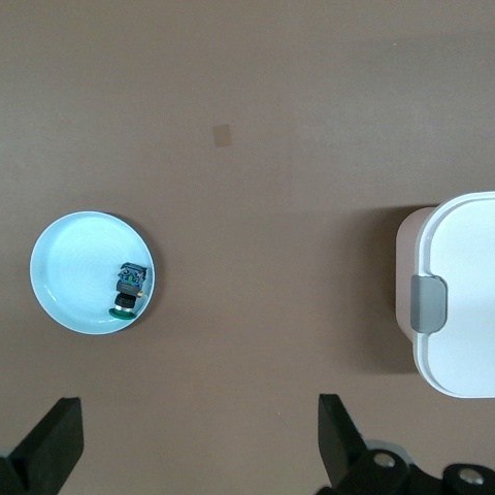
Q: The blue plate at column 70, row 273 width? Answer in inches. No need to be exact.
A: about 7 inches
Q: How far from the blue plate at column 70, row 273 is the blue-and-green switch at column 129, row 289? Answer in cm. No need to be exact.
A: about 10 centimetres
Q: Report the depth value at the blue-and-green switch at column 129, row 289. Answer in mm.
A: about 574 millimetres
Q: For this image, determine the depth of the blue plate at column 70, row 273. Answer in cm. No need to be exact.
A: about 60 centimetres
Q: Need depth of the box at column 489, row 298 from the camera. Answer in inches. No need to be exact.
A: about 17 inches
